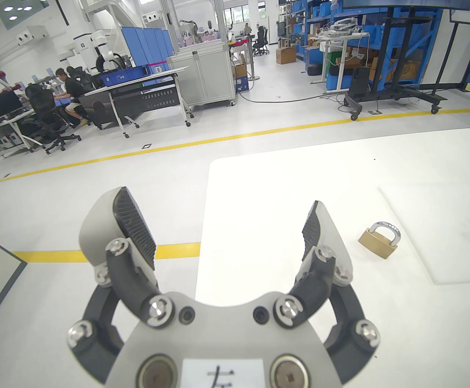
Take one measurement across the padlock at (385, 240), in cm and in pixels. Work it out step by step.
Real size: about 4.5 cm
Endpoints: (369, 228), (396, 249)
Size in the image = sqrt((396 - 369)^2 + (249 - 228)^2) = 34 px
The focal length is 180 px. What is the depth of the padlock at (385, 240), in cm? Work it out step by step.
Depth = focal length * real size / size in the image = 180 * 4.5 / 34 = 23.8 cm
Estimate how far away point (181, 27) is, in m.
2.515
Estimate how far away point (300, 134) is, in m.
1.962
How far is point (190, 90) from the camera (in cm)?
291.0
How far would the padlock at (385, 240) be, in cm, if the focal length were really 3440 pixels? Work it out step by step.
Depth = focal length * real size / size in the image = 3440 * 4.5 / 34 = 455.3 cm
